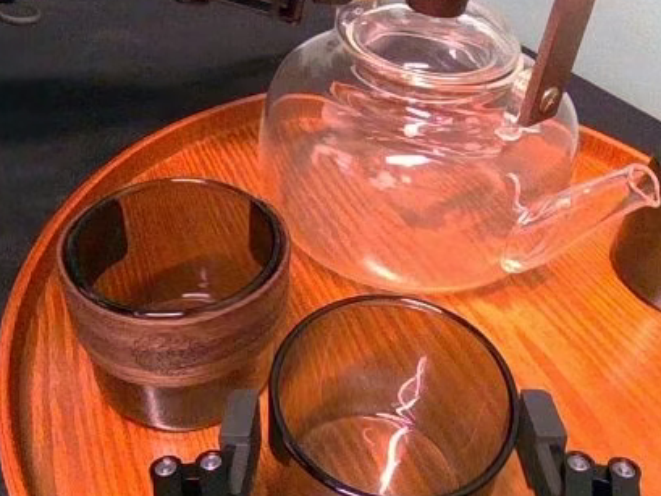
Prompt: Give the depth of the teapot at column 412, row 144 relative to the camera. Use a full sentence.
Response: The camera is separated from the teapot at column 412, row 144 by 23.8 centimeters.

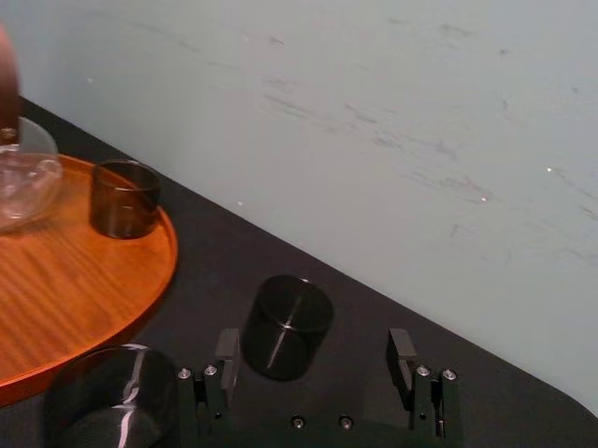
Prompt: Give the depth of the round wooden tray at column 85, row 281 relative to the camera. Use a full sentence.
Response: The camera is separated from the round wooden tray at column 85, row 281 by 31.8 centimeters.

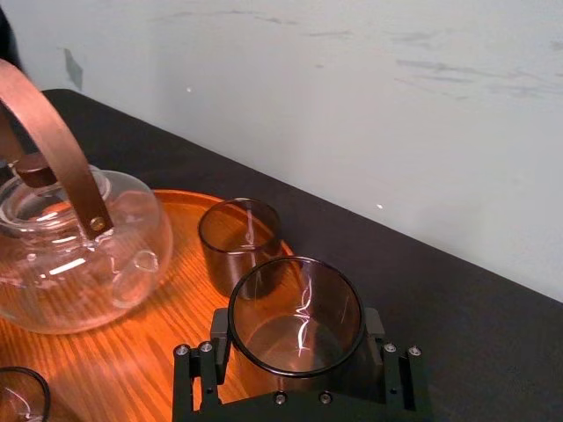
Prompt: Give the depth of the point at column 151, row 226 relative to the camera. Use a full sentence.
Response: The camera is separated from the point at column 151, row 226 by 28.0 centimeters.

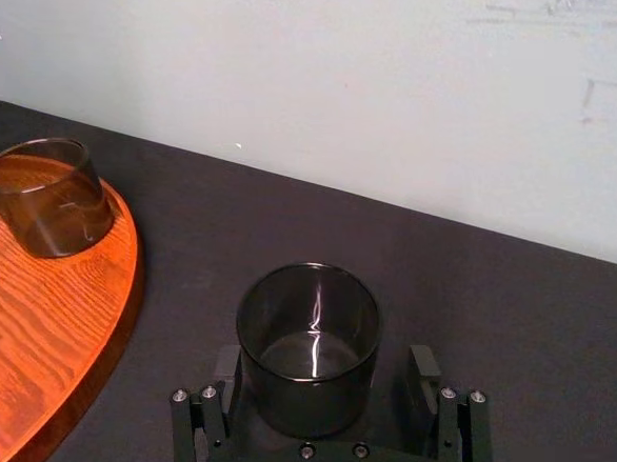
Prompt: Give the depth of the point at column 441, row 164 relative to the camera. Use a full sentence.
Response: The camera is separated from the point at column 441, row 164 by 33.3 centimeters.

